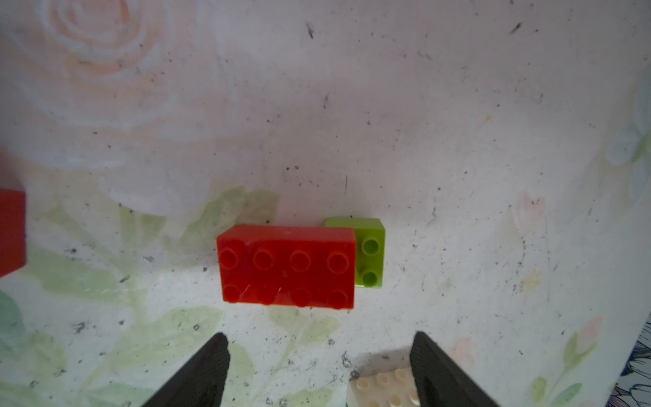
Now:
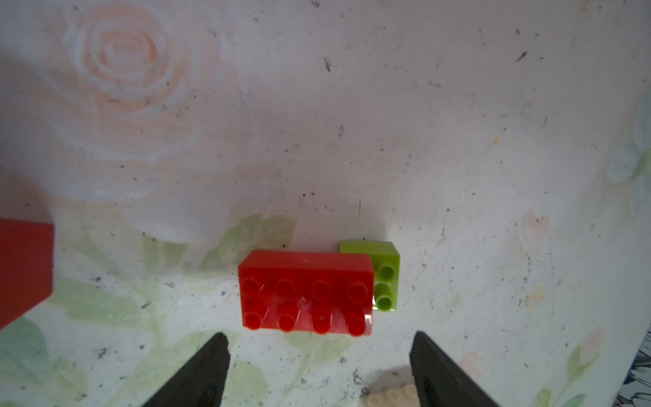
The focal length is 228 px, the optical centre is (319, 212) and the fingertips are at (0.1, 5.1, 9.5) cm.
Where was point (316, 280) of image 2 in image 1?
[296, 251]
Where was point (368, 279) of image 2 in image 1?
[350, 250]
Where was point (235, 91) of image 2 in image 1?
[213, 56]
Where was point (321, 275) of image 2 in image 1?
[300, 246]
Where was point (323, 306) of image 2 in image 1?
[303, 278]
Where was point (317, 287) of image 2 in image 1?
[297, 258]
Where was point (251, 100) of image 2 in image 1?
[229, 66]
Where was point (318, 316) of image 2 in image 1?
[298, 288]
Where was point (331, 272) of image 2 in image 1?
[311, 242]
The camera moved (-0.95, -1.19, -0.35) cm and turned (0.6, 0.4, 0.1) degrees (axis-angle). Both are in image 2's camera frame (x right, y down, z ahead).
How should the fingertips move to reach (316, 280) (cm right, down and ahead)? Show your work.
Match in image 1: (296, 251)
Lens distortion: small
Without the rotation = (296, 251) rotated by (-0.6, -0.4, -0.1) degrees = (294, 254)
Disparity in y = 254 - 280 = -26 px
Pixels from centre = 254 - 212 = 42 px
Depth = (focal length · move down - pixels from centre · move ahead) / disparity = (228 · (-1.19) - 42 · (-0.35)) / (-26) = (-271.32 - (-14.7)) / (-26) = -256.62 / (-26) = 9.9 cm
Right of the camera = (x - centre x) · depth / focal length = (316 - 319) · 9.9 / 228 = -0.1 cm
Down from the camera = (y - centre y) · depth / focal length = (280 - 212) · 9.9 / 228 = 3.0 cm
Offset = (right, down, depth) - fingertips = (-0.1, 3.0, 9.9) - (0.1, 5.1, 9.5) = (-0.2, -2.1, 0.4) cm
Would the fingertips close on that exact spot? no
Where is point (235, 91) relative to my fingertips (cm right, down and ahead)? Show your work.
Match in image 1: (213, 56)
Lens distortion: small
Without the rotation = (213, 56) rotated by (-0.6, -0.4, -0.1) degrees = (212, 59)
Disparity in y = 59 - 91 = -32 px
Pixels from centre = 59 - 212 = -153 px
Depth = (focal length · move down - pixels from centre · move ahead) / disparity = (228 · (-1.19) - (-153) · (-0.35)) / (-32) = (-271.32 - 53.55) / (-32) = -324.87 / (-32) = 10.2 cm
Right of the camera ≈ -3.7 cm
Down from the camera ≈ -5.0 cm
Offset = (right, down, depth) - fingertips = (-3.7, -5.0, 10.2) - (0.1, 5.1, 9.5) = (-3.8, -10.1, 0.7) cm
Would the fingertips close on that exact spot? no
